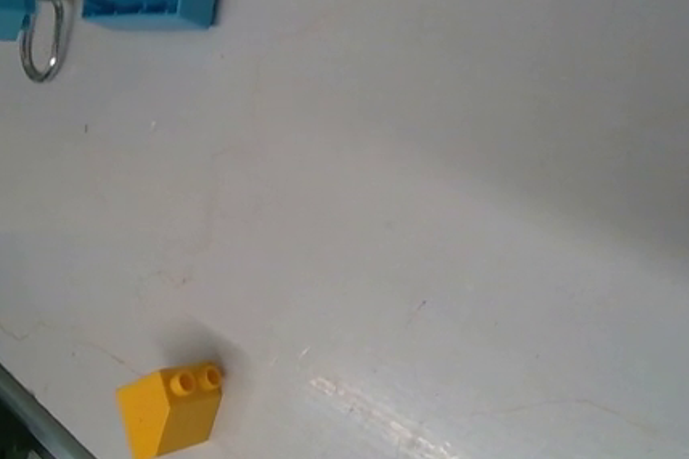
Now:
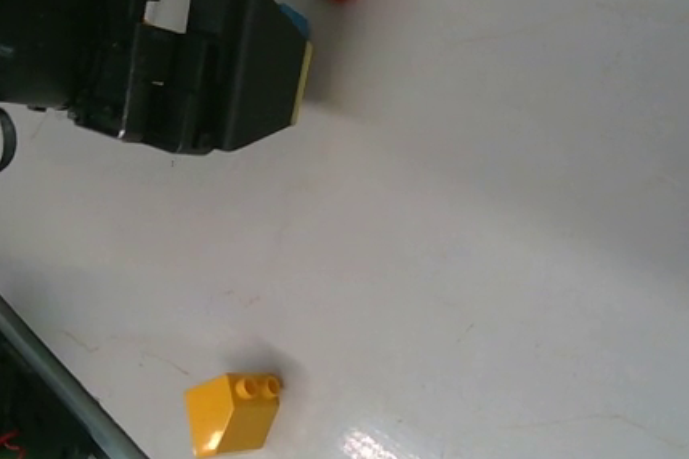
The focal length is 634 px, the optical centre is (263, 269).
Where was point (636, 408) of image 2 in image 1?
[607, 391]
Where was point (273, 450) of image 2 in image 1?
[220, 442]
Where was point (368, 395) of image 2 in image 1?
[316, 382]
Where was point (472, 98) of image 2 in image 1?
[413, 41]
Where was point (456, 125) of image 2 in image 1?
[396, 74]
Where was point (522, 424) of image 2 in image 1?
[483, 410]
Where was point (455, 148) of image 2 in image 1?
[396, 100]
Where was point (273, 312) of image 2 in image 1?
[208, 292]
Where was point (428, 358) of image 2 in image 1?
[378, 340]
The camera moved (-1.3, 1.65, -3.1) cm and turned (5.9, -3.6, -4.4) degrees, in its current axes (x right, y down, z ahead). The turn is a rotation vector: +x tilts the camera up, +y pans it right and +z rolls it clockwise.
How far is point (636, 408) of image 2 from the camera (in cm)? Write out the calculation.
In image 1: (607, 391)
Lens distortion: small
Without the rotation = (607, 391) rotated by (-5.9, 3.6, 4.4) degrees = (657, 496)
Shift in y = 496 - 408 = 88 px
Pixels from centre = 496 - 269 = 227 px
Depth = (focal length * move down - pixels from centre * move ahead) / shift = (634 * 1.65 - 227 * (-3.1)) / 88 = (1046.1 - (-703.7)) / 88 = 1749.8 / 88 = 19.9 cm
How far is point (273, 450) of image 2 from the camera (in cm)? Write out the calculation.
In image 1: (220, 442)
Lens distortion: small
Without the rotation = (220, 442) rotated by (-5.9, 3.6, 4.4) degrees = (243, 511)
Shift in y = 511 - 450 = 61 px
Pixels from centre = 511 - 269 = 242 px
Depth = (focal length * move down - pixels from centre * move ahead) / shift = (634 * 1.65 - 242 * (-3.1)) / 61 = (1046.1 - (-750.2)) / 61 = 1796.3 / 61 = 29.4 cm
